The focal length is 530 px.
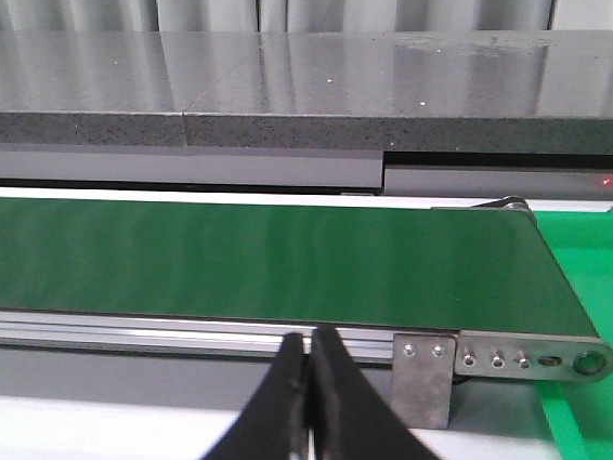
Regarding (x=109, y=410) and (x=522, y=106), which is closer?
(x=109, y=410)

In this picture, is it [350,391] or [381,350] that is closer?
[350,391]

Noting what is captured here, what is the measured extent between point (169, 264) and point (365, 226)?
14.2 cm

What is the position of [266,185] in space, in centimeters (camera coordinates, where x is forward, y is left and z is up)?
(61.1, 4.6, 5.1)

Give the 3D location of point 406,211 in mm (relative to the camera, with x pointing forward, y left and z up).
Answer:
(408, -77, 14)

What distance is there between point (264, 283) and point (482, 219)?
17.4cm

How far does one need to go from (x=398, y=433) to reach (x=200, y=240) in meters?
0.319

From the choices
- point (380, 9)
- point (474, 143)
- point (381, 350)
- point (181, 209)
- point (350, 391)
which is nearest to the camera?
point (350, 391)

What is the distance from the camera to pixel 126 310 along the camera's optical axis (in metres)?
0.313

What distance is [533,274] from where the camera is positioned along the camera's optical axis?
0.328 metres

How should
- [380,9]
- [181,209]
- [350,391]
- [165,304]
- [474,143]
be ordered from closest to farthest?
[350,391] → [165,304] → [181,209] → [474,143] → [380,9]

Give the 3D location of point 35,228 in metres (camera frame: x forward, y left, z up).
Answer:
(0.405, 0.204, 0.001)

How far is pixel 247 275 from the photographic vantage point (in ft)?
1.113

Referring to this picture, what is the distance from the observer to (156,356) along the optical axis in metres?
0.372

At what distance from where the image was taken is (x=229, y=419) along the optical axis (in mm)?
327

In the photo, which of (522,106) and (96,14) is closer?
(522,106)

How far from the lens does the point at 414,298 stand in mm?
310

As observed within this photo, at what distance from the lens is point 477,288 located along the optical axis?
0.317 m

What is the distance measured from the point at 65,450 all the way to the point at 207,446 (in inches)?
3.19

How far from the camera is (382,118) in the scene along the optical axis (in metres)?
0.547

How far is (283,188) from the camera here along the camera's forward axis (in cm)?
61.1

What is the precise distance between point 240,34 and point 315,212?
0.818 meters

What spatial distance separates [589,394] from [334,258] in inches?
6.94
